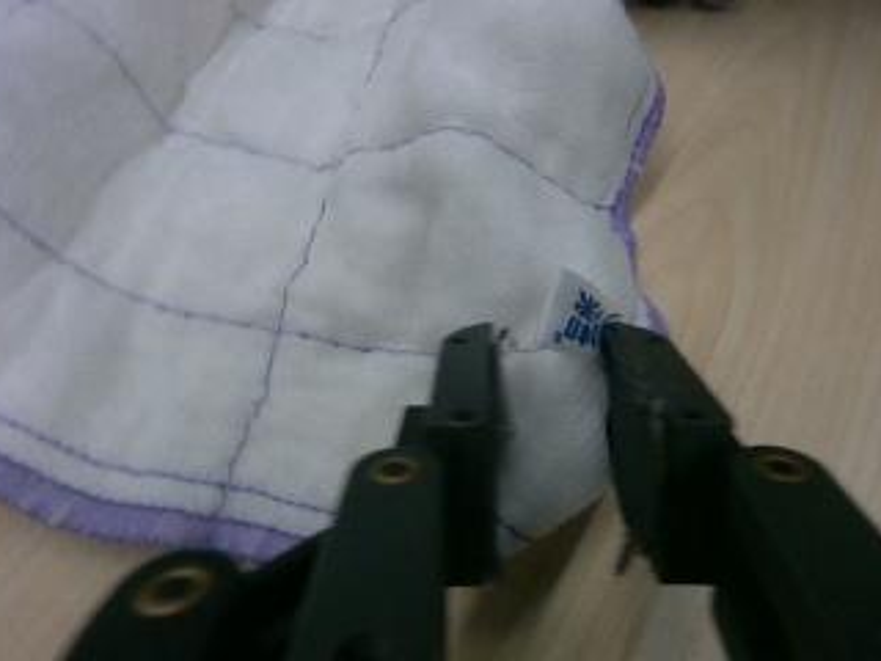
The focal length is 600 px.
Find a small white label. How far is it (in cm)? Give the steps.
Pixel: (579, 309)
Edge pixels: (562, 351), (594, 287)
Size in the image = √((594 - 562)² + (351 - 287)²) = 72 px
Real size ≈ 1.2 cm
Distance = focal length · real size / size in the image = 600 · 1.2 / 72 = 10.0 cm
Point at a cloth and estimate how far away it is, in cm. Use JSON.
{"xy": [254, 188], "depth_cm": 12.8}
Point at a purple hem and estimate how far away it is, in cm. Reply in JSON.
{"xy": [623, 202], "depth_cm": 12.9}
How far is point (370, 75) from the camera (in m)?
0.147
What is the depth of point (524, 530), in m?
0.090
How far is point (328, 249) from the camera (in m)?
0.114
